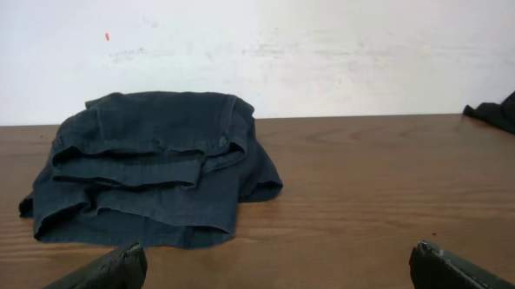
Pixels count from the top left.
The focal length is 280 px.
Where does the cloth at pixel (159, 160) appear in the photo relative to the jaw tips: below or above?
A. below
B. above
B
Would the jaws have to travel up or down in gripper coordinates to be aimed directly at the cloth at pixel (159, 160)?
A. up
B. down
B
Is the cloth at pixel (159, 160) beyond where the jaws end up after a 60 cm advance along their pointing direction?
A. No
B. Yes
A
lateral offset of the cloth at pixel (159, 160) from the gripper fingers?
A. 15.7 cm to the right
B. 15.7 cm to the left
B
